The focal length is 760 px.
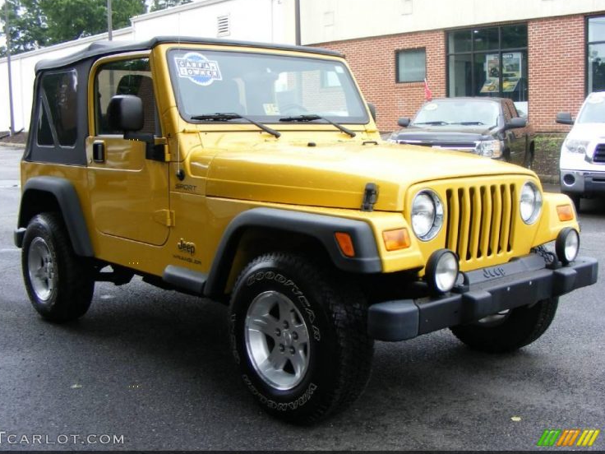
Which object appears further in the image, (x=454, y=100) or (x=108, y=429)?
(x=454, y=100)

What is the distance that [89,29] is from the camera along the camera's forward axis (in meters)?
60.3

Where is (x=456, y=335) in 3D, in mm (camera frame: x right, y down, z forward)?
(1042, 731, 5147)

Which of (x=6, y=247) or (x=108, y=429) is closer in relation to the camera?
(x=108, y=429)

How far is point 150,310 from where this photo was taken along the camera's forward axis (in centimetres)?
638

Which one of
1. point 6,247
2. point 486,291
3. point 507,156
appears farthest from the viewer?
point 507,156

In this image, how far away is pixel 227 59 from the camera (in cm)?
494

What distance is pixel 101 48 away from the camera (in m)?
5.24

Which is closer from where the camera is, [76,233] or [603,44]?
[76,233]

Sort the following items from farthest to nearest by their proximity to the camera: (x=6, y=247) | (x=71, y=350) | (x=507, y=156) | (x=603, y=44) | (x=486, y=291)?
(x=603, y=44)
(x=507, y=156)
(x=6, y=247)
(x=71, y=350)
(x=486, y=291)

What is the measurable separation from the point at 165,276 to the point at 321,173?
1341 mm

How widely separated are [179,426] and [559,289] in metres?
2.17

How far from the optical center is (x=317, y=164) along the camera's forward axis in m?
3.95

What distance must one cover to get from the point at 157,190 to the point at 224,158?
2.05ft

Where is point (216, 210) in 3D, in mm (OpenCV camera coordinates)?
(-487, -91, 4295)

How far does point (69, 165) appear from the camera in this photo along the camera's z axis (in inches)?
220

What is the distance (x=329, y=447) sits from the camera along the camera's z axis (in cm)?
367

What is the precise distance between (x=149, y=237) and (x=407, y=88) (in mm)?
20274

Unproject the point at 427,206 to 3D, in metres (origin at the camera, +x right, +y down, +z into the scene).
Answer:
(0.62, -0.10, 3.75)

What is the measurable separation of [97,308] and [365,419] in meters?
3.23

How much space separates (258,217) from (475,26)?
1995cm

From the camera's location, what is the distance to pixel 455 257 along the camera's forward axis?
3645mm

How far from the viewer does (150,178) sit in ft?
15.6
